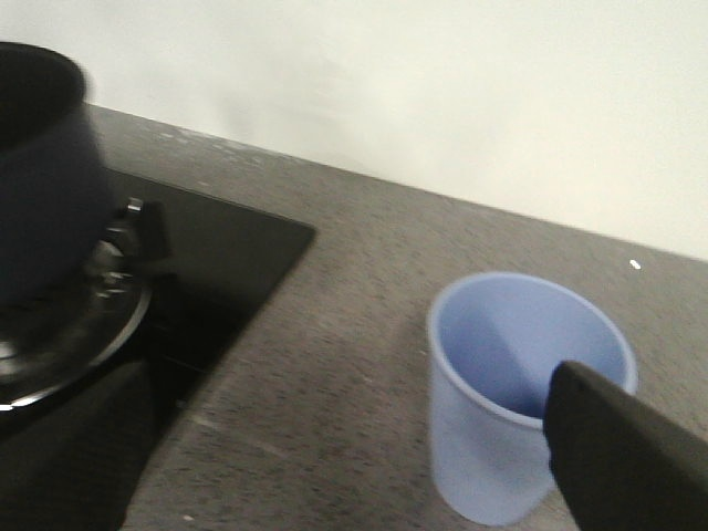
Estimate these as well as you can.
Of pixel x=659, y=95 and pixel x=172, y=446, pixel x=172, y=446 is lower.
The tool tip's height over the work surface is 18 centimeters.
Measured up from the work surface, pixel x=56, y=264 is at 8 centimeters.
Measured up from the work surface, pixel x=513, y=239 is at 0 centimeters.
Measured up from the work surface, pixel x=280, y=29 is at 12 centimeters.
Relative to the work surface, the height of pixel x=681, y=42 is 16 centimeters.
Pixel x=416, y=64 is 11 centimeters above the work surface.
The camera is 28 centimeters above the work surface.
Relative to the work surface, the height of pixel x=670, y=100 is 12 centimeters.
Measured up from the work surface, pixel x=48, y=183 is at 12 centimeters.
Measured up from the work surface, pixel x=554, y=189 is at 3 centimeters.
